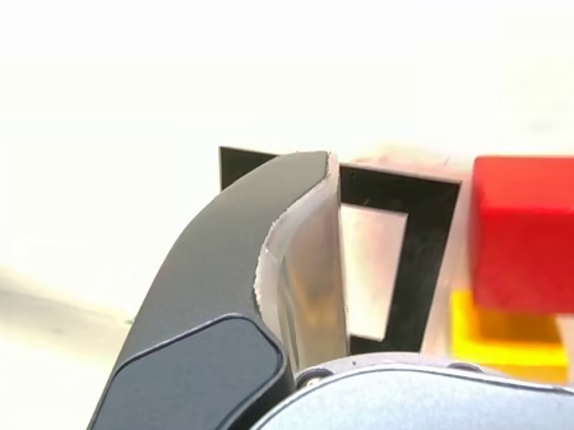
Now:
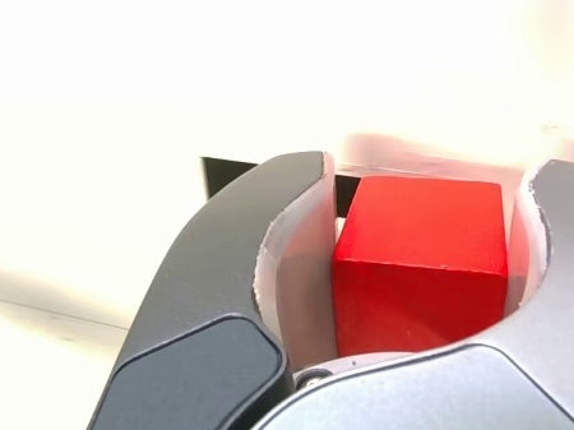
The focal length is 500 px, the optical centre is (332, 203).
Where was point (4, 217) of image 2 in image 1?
[7, 204]
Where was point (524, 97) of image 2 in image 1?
[519, 99]
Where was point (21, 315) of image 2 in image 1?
[10, 307]
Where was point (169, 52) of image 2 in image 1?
[197, 47]
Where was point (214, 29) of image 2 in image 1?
[244, 28]
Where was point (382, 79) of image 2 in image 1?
[395, 79]
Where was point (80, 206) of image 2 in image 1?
[90, 193]
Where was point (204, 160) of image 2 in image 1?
[221, 149]
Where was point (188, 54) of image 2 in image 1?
[216, 49]
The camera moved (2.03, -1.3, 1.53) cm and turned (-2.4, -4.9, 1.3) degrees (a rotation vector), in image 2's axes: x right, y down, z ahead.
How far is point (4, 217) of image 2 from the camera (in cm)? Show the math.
Match in image 1: (7, 204)
Lens distortion: small
Corrected for the turn = (7, 204) rotated by (2.4, 4.9, -1.3) degrees = (64, 190)
Disparity in x = 64 - 4 = 60 px
Pixels from centre = 64 - 332 = -268 px
Depth = (focal length * move right - pixels from centre * move ahead) / disparity = (500 * 2.03 - (-268) * 1.53) / 60 = (1015 - (-410.04)) / 60 = 1425.04 / 60 = 23.8 cm
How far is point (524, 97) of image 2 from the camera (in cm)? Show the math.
Match in image 1: (519, 99)
Lens distortion: small
Corrected for the turn = (519, 99) rotated by (2.4, 4.9, -1.3) degrees = (569, 68)
Disparity in x = 569 - 524 = 45 px
Pixels from centre = 569 - 332 = 237 px
Depth = (focal length * move right - pixels from centre * move ahead) / disparity = (500 * 2.03 - 237 * 1.53) / 45 = (1015 - 362.61) / 45 = 652.39 / 45 = 14.5 cm
